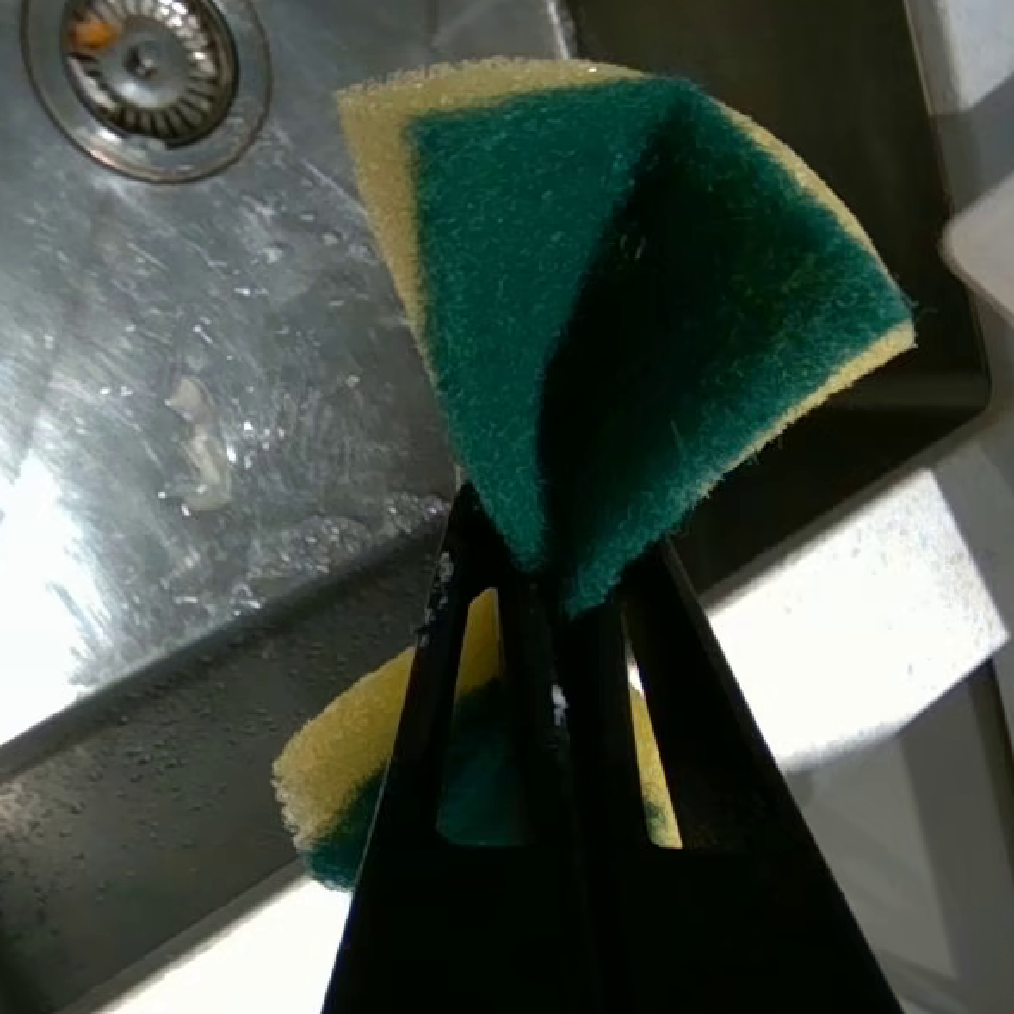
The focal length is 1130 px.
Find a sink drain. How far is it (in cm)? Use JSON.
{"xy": [145, 37], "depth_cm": 52.0}
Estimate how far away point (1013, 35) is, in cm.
49.0
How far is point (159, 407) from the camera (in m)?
0.527
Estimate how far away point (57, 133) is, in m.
0.501
